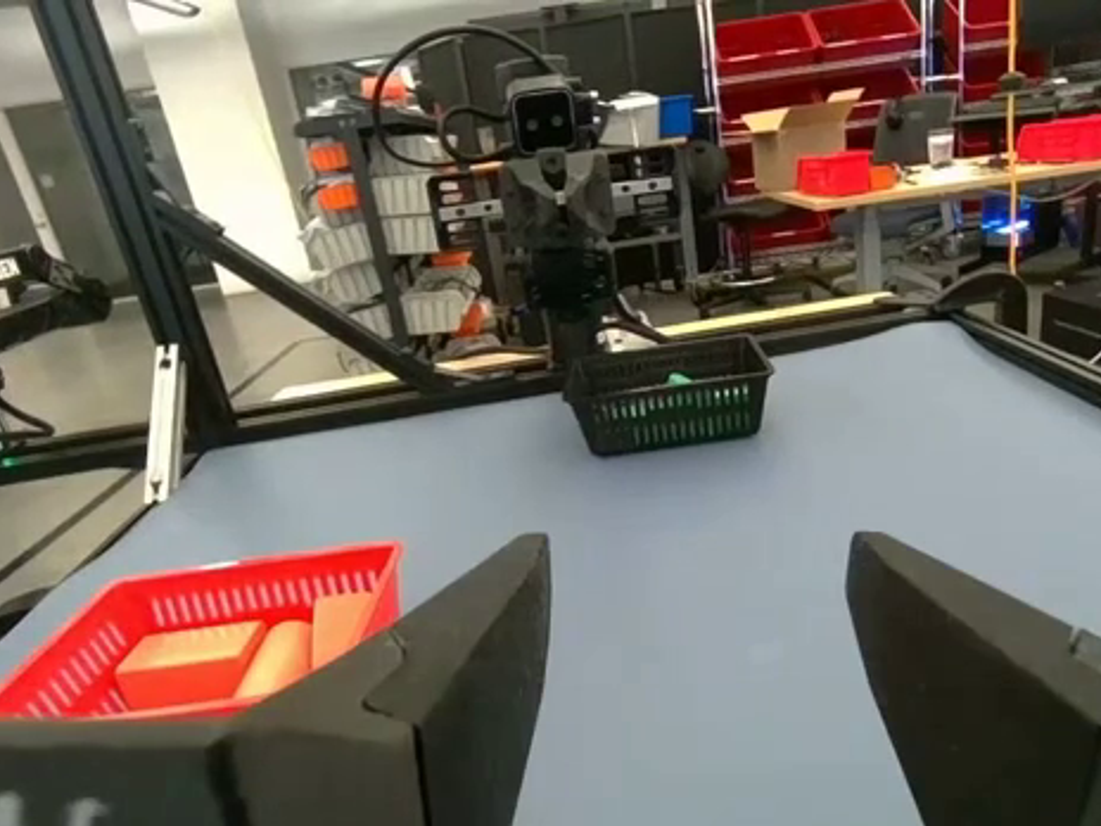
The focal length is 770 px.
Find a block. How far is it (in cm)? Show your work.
Position in the image: (181, 668)
Edges: (117, 676), (249, 658)
Apparent size = √((249 - 117)² + (676 - 658)²) = 133 px
Actual size ≈ 6.2 cm
Distance = focal length · actual size / apparent size = 770 · 6.2 / 133 = 35.9 cm
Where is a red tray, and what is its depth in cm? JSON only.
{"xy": [60, 687], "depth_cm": 32.2}
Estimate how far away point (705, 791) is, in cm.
27.7
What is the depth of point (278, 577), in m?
0.37
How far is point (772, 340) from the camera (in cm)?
72.4
